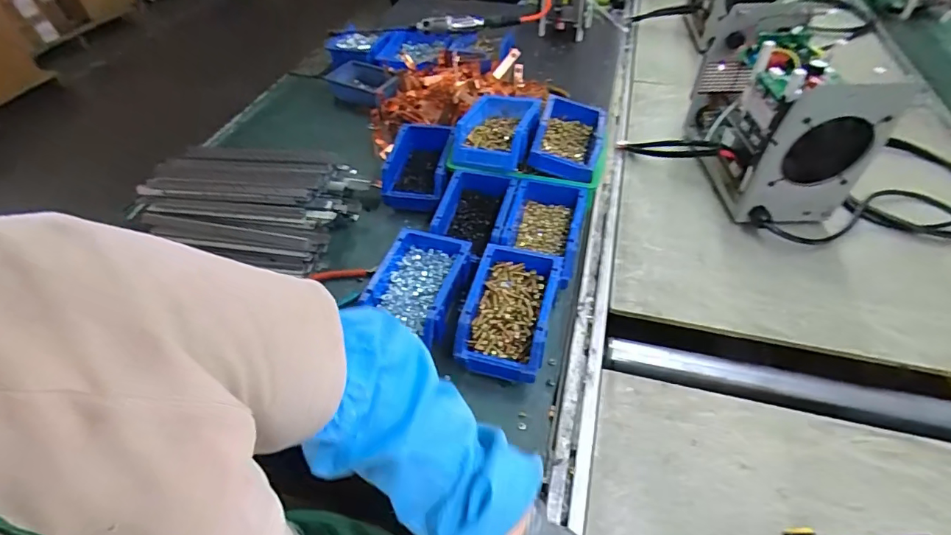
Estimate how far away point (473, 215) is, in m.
0.676
